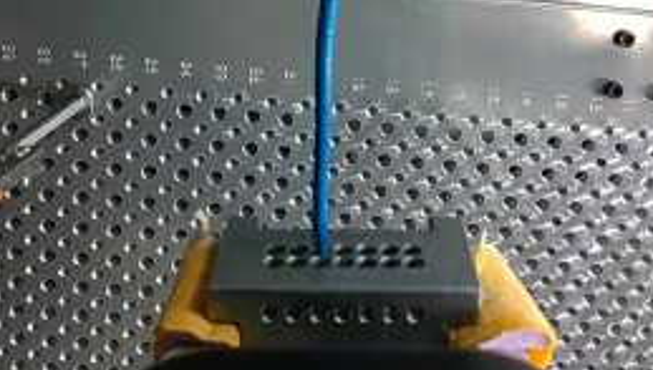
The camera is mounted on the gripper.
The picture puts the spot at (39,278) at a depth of 479 mm.
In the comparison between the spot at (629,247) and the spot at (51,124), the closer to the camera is the spot at (51,124).
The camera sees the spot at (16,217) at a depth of 467 mm.
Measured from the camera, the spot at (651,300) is 488 mm away.
